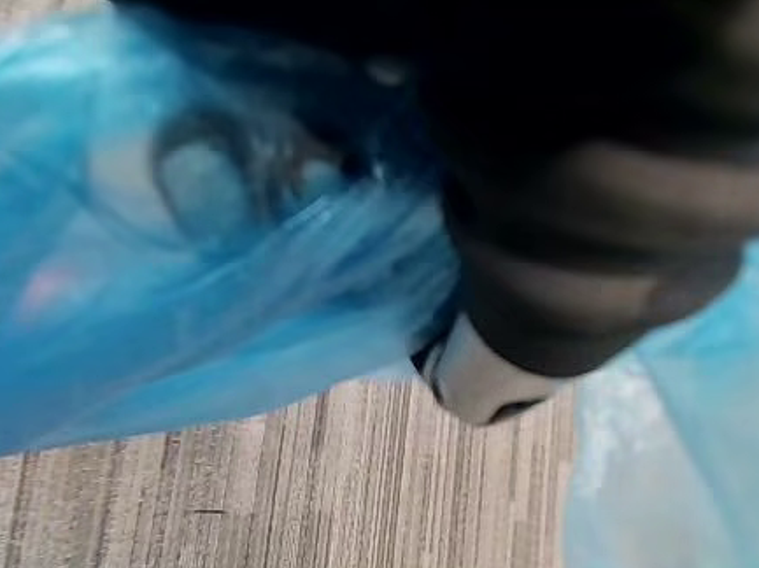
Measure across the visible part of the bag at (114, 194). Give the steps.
Physical size ≈ 7.3 cm
Endpoints: (85, 13), (152, 432)
Size in pixels = sqrt((152 - 85)^2 + (432 - 13)^2) = 424 px
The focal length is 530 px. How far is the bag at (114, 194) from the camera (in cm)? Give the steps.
Distance = focal length * physical size / size in pixels = 530 * 7.3 / 424 = 9.1 cm
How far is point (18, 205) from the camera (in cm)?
7.5
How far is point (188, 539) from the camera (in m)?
0.568
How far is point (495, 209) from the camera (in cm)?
6.2
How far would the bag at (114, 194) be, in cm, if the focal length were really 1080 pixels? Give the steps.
Distance = focal length * physical size / size in pixels = 1080 * 7.3 / 424 = 18.6 cm
